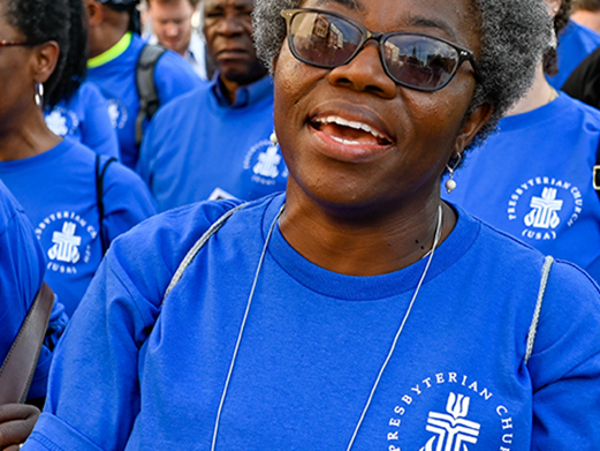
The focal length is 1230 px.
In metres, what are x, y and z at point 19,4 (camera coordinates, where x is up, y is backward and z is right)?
(0.66, -3.71, -0.84)

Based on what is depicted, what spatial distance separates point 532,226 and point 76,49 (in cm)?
232

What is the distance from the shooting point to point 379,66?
162 centimetres

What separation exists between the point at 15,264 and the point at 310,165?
0.92m

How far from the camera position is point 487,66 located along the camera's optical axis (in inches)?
67.8

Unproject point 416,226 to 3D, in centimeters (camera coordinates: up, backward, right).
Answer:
(0, -170, 16)

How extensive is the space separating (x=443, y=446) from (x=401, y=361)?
0.40 feet

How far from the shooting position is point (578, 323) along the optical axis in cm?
164

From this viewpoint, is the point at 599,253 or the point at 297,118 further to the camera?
the point at 599,253

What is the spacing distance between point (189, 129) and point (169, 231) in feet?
9.26

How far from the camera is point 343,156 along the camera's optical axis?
5.30 feet

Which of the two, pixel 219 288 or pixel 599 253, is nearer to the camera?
pixel 219 288

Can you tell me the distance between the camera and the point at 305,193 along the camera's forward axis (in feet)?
5.47

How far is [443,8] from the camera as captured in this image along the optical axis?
1662 mm

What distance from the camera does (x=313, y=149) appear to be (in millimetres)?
1637

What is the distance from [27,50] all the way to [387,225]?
2284 mm

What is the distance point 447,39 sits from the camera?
5.41ft

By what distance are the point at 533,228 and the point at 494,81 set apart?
928 millimetres

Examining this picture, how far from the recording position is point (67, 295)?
334 centimetres

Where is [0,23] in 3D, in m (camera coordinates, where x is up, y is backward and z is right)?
(0.59, -3.65, -0.88)
